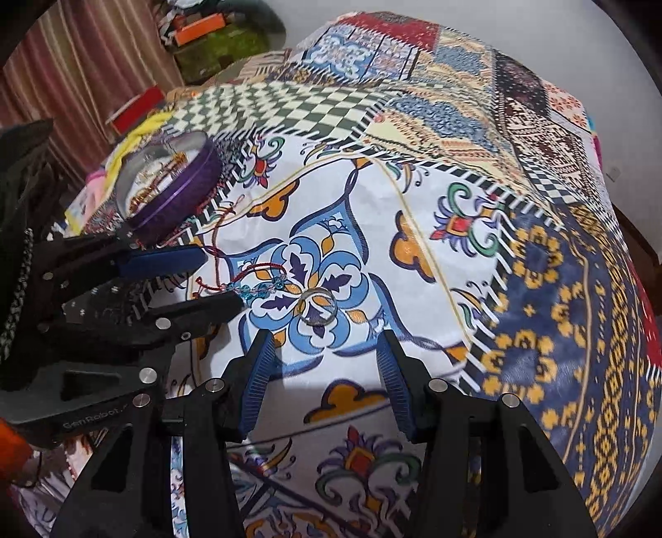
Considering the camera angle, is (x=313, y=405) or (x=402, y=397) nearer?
(x=402, y=397)

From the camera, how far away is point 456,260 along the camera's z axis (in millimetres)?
127

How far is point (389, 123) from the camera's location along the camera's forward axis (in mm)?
170

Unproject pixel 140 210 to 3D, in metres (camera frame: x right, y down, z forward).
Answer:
(-0.128, -0.044, 0.143)

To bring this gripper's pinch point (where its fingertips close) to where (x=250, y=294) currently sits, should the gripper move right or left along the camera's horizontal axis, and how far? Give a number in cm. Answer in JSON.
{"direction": "left", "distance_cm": 4.3}

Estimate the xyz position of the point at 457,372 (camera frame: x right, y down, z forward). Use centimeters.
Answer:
(6.7, 4.9, 10.7)

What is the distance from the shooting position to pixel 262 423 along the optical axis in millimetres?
112

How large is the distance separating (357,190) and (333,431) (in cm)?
13.1

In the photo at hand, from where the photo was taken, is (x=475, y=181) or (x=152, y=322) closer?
(x=152, y=322)

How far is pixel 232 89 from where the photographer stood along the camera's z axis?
246 millimetres

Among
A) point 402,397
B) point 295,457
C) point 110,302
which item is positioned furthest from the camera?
point 110,302

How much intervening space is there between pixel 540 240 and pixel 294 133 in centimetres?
18.5

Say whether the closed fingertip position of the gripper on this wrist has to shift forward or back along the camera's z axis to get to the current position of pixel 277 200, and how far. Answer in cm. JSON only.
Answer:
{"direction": "forward", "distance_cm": 3.0}

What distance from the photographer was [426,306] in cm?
12.7

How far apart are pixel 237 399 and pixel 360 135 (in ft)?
0.577

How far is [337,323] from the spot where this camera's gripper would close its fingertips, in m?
0.013

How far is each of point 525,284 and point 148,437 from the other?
183 mm

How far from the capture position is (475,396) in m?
0.094

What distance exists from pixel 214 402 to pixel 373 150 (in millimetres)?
167

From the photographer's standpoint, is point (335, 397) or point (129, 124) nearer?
point (335, 397)

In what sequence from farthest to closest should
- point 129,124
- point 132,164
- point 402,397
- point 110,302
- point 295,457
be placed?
point 129,124
point 132,164
point 110,302
point 295,457
point 402,397

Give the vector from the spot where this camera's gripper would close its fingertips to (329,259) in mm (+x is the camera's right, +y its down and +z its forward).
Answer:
(2, -45, 16)

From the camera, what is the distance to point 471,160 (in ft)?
0.494

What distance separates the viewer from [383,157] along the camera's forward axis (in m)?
0.152

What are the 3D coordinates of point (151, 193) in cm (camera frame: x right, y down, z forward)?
(-12.9, -6.0, 15.4)

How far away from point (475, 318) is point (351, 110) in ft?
0.583

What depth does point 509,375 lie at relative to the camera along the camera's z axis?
0.091 meters
